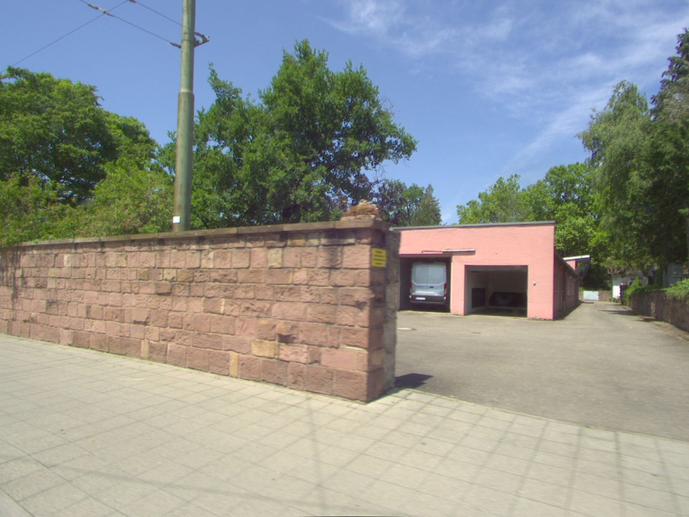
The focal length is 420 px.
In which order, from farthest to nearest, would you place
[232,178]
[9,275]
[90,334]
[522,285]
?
[232,178] → [522,285] → [9,275] → [90,334]

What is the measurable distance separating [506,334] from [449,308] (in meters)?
8.75

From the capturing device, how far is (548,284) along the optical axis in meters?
17.8

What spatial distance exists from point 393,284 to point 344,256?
782mm

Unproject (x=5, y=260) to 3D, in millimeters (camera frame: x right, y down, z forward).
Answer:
(-7700, 39, 9696)

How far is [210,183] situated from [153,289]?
22221 mm

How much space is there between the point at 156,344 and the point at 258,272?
7.64 feet

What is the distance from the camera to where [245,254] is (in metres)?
5.66

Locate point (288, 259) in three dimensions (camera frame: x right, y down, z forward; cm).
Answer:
(-69, 1, 530)

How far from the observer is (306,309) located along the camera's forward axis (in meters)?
5.10

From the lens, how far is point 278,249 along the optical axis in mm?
5393

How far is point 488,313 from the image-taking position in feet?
72.7

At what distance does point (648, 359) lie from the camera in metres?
8.39

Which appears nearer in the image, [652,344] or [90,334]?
[90,334]

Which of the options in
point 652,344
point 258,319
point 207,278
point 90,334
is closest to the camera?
point 258,319

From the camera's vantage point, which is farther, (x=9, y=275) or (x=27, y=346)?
(x=9, y=275)

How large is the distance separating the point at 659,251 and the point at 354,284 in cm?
2119

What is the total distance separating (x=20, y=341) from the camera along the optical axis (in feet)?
27.4

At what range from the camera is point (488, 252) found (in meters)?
19.1

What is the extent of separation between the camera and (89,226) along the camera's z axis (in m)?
9.88

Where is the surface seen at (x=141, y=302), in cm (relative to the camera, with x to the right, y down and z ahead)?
(-328, 69, 686)

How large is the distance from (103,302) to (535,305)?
1630 cm

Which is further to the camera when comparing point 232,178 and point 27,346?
point 232,178
